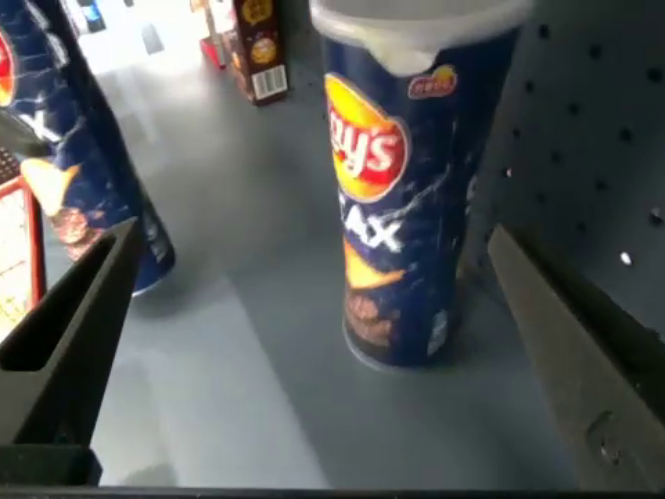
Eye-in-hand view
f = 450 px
Pick the nearer of point (265, 279) and the held can at (54, 139). Use a full sentence.

Depth-wise, of point (265, 279) and the held can at (54, 139), the nearer is the held can at (54, 139).

how far away is point (133, 416) from the held can at (54, 139)
A rough figure will do. Use a full sentence.

The Euclidean distance from the held can at (54, 139) to point (133, 416) measures 7 inches.

What depth would a depth sensor at the camera report for point (225, 445)? A rough figure will do. Use a full sentence.

The range from the camera to point (225, 445) is 10 inches.

What's the camera depth reading for point (133, 416)? A rough figure will do. Use a full sentence.

The depth of point (133, 416) is 11 inches.

Find the distance between point (360, 351) and the camera. A rough figure will do. Use a full sentence.

Point (360, 351) sits 11 inches from the camera.

how far is it point (353, 178) to point (265, 279)
A rough figure will do. Use a full sentence.

The direct distance between point (353, 178) and point (265, 279) works out to 7 inches.

